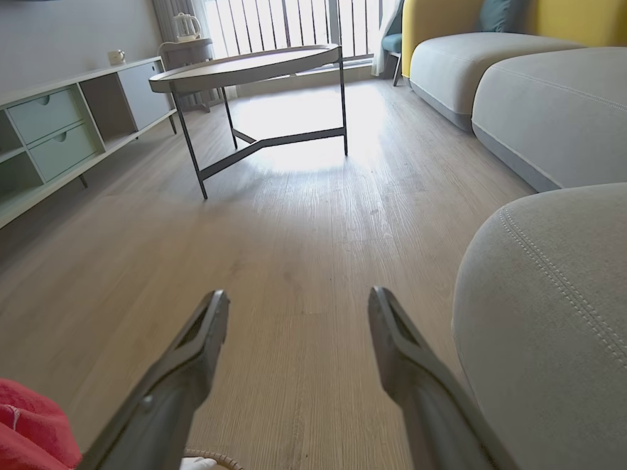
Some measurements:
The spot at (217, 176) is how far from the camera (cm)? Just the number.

167

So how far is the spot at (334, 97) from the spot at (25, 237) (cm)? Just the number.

217

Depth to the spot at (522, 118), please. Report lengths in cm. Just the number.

110

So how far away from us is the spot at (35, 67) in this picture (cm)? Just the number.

172

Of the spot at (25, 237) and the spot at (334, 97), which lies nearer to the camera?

spot at (25, 237)

